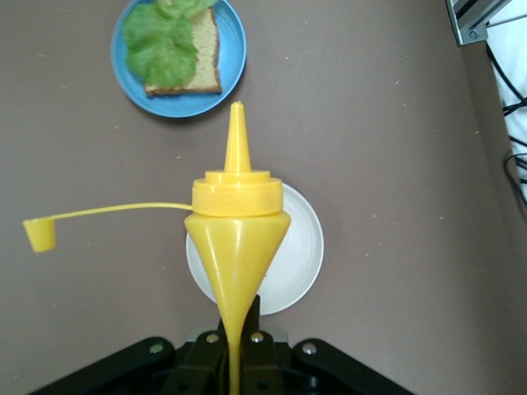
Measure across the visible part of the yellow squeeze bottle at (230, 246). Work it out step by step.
Real size ≈ 3.5 cm
Edges: (189, 234), (272, 259)
Apparent size = √((272 - 189)² + (259 - 234)²) = 87 px
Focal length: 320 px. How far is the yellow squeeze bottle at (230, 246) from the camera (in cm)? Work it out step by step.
Distance = focal length × real size / apparent size = 320 × 3.5 / 87 = 12.9 cm
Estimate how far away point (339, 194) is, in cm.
47.8
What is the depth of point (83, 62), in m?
0.493
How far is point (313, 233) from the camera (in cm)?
46.0
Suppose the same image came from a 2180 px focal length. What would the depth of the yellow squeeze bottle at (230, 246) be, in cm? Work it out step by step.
Distance = focal length × real size / apparent size = 2180 × 3.5 / 87 = 87.7 cm
